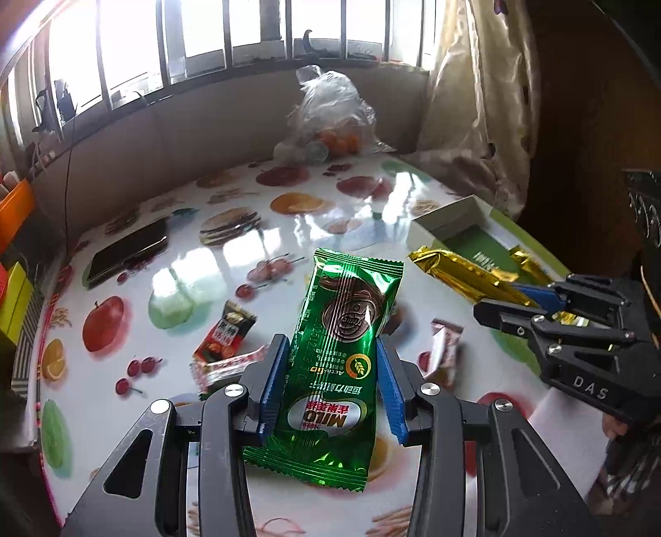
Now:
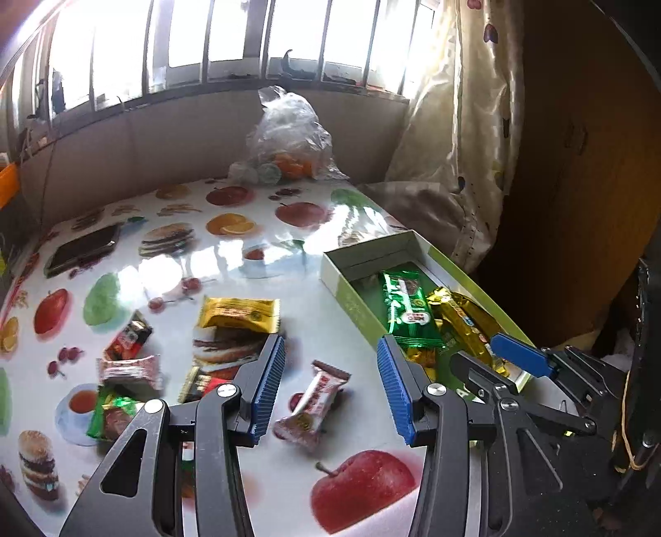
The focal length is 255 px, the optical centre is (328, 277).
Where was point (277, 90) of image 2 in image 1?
[314, 69]
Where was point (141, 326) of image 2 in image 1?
[240, 318]
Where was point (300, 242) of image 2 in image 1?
[376, 213]
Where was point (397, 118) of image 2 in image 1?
[419, 89]
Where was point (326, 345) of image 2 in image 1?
[432, 305]
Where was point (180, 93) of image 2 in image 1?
[206, 80]
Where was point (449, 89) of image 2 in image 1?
[467, 60]
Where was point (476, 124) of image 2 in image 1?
[498, 92]
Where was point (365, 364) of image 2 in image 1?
[468, 318]
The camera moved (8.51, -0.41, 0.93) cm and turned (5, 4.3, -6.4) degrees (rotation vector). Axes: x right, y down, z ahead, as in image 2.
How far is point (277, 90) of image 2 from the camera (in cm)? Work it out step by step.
Same point in image 1: (314, 69)
Lens distortion: too large to triangulate
Depth ≈ 38.0 cm
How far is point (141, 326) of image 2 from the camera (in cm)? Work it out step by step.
Same point in image 1: (240, 318)
Lens distortion: too large to triangulate
Depth ≈ 19.7 cm
